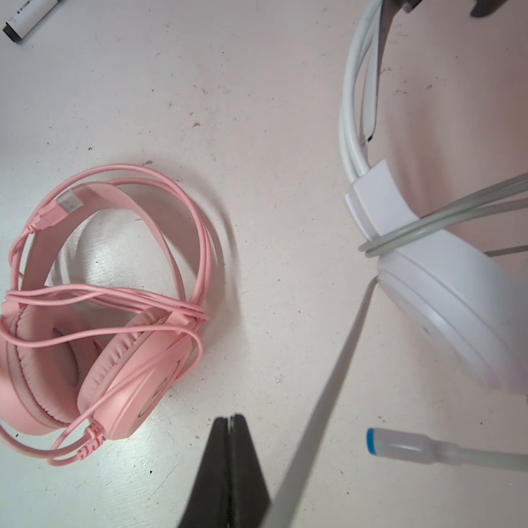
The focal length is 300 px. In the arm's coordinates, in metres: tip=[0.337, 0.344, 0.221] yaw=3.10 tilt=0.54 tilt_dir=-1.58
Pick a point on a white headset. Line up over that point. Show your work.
White headset: pixel (465, 320)
Spot straight below the gripper: (231, 331)
Error right in the picture ≈ 0.102 m
Error up in the picture ≈ 0.029 m
Picture right, in the arm's axes = (cos(yaw), sin(yaw)) = (cos(3.10), sin(3.10)) = (-0.999, 0.042)
Picture up, in the arm's axes = (-sin(yaw), cos(yaw)) = (-0.042, -0.999)
Move = error right × picture right + error up × picture up = 0.102 × (-0.999, 0.042) + 0.029 × (-0.042, -0.999) = (-0.103, -0.025) m
Target = tip + move = (0.337, 0.344) + (-0.103, -0.025) = (0.234, 0.319) m
Length of the move = √((-0.103)² + (-0.025)²) = 0.106 m
Lined up before moving (within 0.02 m)? 0.106 ≥ 0.02, so no
